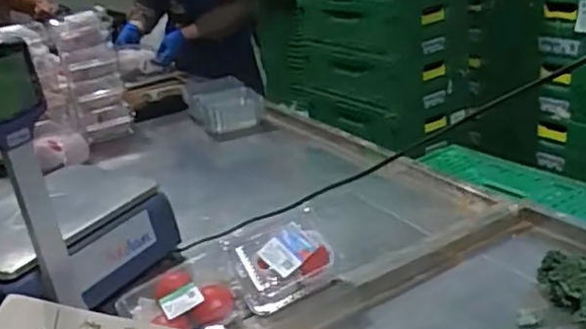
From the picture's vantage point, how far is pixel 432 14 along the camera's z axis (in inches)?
88.23

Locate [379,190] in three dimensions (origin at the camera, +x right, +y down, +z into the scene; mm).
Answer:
(179, 54, 1347)

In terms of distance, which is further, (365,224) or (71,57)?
(71,57)

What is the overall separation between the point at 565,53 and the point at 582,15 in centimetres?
14.2

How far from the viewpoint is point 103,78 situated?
178.0 centimetres

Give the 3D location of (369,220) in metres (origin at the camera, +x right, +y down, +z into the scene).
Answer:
(0.150, 0.110, 1.277)

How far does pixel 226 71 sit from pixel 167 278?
1165mm

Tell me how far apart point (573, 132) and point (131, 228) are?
1623mm

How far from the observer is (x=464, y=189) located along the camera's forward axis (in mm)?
1314

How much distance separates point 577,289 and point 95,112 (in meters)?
1.302

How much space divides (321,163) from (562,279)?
769mm

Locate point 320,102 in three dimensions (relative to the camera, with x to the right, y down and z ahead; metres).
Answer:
(0.107, -0.239, 2.539)

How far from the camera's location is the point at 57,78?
5.639 ft

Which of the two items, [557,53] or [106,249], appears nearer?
[106,249]

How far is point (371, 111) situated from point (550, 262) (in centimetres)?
141.2

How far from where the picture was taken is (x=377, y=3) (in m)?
2.264

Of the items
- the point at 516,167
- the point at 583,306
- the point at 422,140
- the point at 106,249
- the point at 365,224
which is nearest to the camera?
the point at 583,306

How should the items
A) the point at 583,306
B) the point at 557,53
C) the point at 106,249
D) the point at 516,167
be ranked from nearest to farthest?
the point at 583,306 < the point at 106,249 < the point at 516,167 < the point at 557,53

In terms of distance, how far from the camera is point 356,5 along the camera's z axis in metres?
2.366

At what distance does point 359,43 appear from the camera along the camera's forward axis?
7.903 feet

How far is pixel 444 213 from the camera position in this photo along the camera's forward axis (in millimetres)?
1297

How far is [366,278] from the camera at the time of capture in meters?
1.052

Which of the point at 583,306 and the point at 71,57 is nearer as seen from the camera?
the point at 583,306
